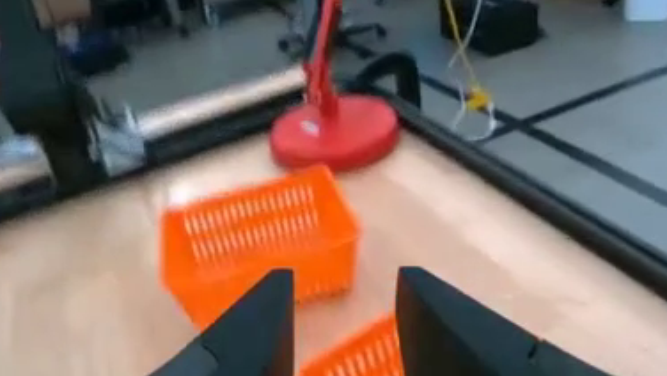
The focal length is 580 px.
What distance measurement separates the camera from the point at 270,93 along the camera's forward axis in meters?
0.792

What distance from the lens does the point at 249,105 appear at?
2.486 feet

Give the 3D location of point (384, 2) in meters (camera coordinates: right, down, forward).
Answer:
(0.346, -1.298, 4.081)

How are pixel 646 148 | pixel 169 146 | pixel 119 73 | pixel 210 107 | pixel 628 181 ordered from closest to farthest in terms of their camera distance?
1. pixel 169 146
2. pixel 210 107
3. pixel 628 181
4. pixel 646 148
5. pixel 119 73

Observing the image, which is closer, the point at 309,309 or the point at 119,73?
the point at 309,309

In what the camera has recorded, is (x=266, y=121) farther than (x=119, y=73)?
No

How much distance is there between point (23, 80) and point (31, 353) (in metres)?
0.281

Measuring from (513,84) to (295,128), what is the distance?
7.255 feet

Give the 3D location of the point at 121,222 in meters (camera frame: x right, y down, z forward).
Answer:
(-0.221, 0.036, 0.586)

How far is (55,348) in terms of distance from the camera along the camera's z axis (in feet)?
1.441

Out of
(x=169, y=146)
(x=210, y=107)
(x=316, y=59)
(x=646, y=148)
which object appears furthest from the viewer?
(x=646, y=148)

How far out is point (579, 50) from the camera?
9.402 feet

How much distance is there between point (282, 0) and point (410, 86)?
3.913 m

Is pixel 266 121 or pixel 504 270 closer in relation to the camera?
pixel 504 270

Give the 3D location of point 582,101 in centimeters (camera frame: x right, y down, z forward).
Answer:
(100.9, -35.0, 242.5)

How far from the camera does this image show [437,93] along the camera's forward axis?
267.9 centimetres

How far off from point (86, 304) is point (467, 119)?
2.115 meters

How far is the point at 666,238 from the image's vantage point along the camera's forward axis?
1665 mm

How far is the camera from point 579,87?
2540mm

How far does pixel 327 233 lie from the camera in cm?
50.5

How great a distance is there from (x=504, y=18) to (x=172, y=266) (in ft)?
9.234

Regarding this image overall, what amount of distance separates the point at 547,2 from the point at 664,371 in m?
3.563

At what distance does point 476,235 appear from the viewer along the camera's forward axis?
484 mm
